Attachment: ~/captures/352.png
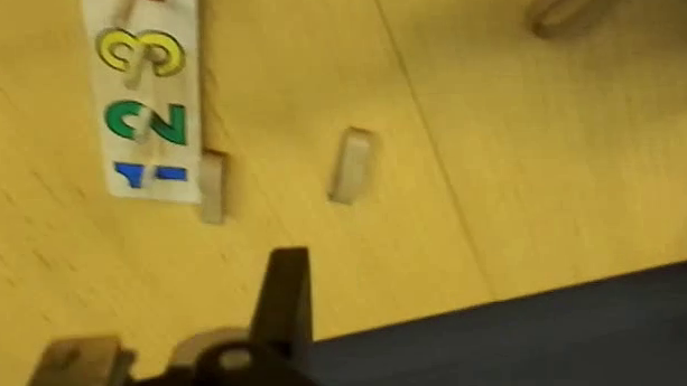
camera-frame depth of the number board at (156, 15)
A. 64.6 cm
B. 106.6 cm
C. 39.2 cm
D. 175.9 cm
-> C
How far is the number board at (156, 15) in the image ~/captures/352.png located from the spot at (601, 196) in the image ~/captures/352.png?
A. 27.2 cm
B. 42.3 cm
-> A
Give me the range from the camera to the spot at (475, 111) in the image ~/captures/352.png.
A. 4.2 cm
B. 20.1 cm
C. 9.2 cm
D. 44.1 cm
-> D
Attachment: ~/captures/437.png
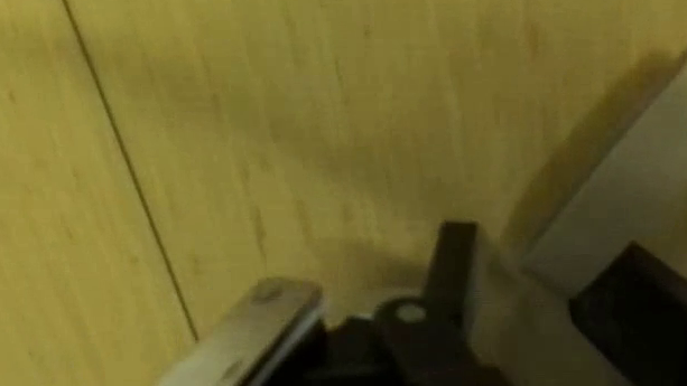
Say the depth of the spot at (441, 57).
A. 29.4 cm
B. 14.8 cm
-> B
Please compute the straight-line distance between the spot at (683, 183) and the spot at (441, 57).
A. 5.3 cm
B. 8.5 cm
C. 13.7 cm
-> A
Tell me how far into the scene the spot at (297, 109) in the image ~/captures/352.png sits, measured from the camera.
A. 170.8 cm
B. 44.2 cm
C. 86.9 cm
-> B
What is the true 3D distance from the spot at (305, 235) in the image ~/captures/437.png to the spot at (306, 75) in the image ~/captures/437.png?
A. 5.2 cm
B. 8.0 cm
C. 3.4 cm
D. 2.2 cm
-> C
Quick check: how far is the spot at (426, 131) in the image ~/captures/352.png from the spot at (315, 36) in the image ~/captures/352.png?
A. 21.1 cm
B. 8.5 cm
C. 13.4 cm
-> B
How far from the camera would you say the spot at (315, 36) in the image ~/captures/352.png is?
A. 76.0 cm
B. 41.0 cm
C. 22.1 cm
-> B
